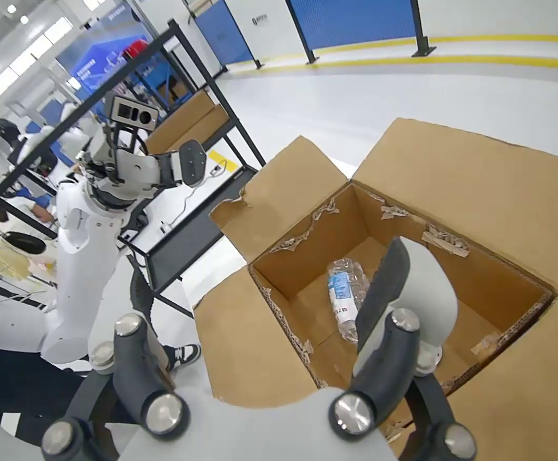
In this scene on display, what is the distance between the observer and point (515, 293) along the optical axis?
0.271 m

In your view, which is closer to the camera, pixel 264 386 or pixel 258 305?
pixel 264 386

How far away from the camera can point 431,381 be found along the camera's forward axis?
0.259 feet

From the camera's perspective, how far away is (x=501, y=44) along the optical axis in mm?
1601

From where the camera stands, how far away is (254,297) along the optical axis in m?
0.388

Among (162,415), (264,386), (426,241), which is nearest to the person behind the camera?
(162,415)

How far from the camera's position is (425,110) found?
163.0cm

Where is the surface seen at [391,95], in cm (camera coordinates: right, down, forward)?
(83.9, -99.6, 187.1)

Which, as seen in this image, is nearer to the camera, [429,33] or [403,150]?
[403,150]

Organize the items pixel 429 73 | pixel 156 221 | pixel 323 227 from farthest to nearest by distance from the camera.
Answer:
1. pixel 156 221
2. pixel 429 73
3. pixel 323 227

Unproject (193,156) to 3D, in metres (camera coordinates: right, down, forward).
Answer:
(-0.112, -0.093, 0.324)

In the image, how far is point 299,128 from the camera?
2.149 m

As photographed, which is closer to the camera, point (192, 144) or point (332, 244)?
point (192, 144)

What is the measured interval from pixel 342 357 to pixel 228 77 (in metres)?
4.326

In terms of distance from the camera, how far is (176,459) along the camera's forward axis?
0.048 meters

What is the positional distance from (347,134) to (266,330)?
176.0 cm

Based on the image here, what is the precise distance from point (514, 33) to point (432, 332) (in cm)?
245.9

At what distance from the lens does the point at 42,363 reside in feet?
2.169

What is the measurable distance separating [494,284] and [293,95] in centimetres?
271.8

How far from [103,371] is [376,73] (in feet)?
8.690

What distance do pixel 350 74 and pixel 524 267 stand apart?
260.8 centimetres

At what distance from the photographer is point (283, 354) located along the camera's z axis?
314mm

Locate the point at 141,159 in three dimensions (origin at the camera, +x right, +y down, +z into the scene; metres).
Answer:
(-0.176, -0.088, 0.318)
